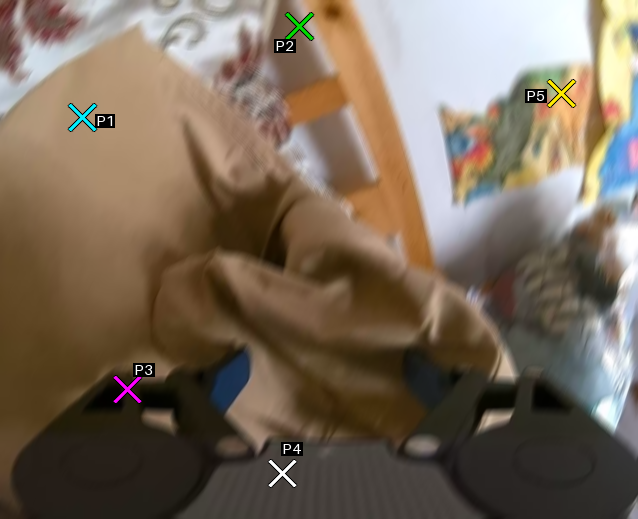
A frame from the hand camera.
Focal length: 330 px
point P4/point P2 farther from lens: point P2
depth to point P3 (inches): 2.9
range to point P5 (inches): 17.2
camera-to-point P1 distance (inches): 4.6
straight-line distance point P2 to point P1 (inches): 12.7
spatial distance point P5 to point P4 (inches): 28.2
